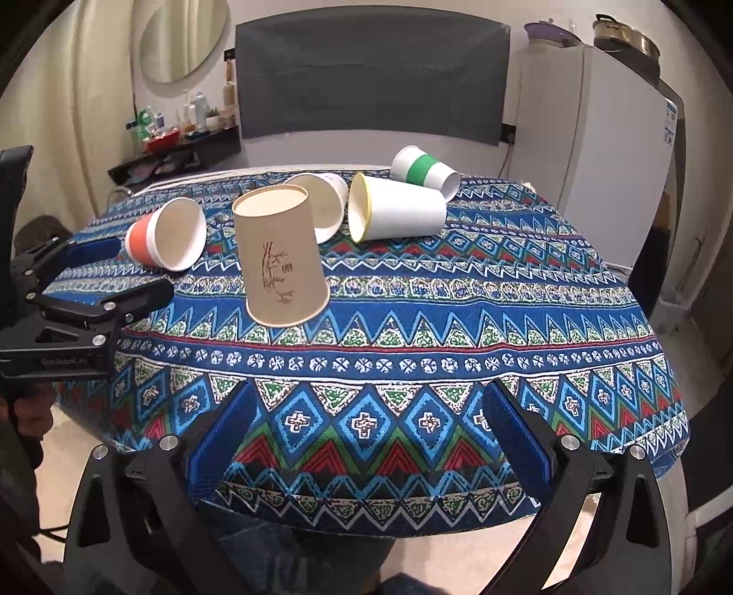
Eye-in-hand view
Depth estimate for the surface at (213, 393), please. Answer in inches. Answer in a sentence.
The range from the camera to the surface at (213, 393) is 6.1 in.

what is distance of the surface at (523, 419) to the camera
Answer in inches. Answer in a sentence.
The surface at (523, 419) is at a depth of 3.0 in.

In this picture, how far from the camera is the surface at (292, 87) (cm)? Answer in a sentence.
In camera coordinates, the surface at (292, 87) has a depth of 90.2 cm.

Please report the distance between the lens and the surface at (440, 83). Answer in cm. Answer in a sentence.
In this image, the depth of the surface at (440, 83) is roughly 85.1 cm.

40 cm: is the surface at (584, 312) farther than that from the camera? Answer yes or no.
No

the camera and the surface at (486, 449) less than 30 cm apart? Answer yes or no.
Yes

